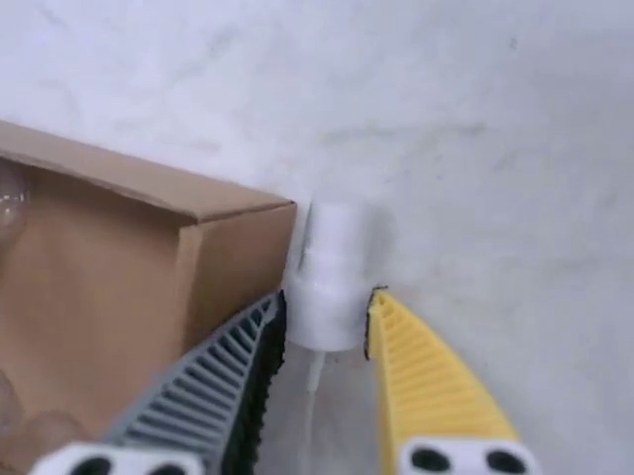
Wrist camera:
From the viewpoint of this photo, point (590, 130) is 12.0 cm away.
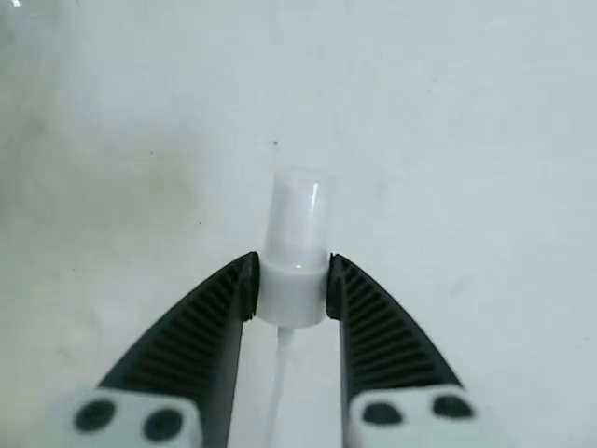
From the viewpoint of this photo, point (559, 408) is 24.4 cm away.
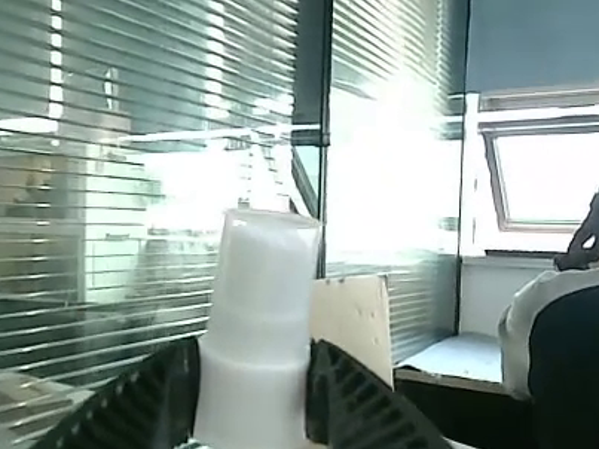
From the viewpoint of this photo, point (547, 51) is 200.8 cm away.
